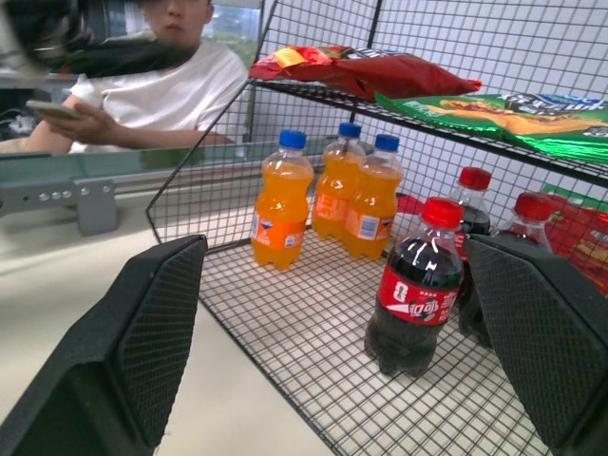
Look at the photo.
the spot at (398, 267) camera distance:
13.1 inches
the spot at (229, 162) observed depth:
23.4 inches
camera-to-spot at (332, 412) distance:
11.9 inches
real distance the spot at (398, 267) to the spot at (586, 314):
10.7 inches
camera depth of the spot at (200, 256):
3.9 inches
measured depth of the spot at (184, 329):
3.3 inches
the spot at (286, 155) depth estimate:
17.0 inches
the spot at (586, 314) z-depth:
2.5 inches
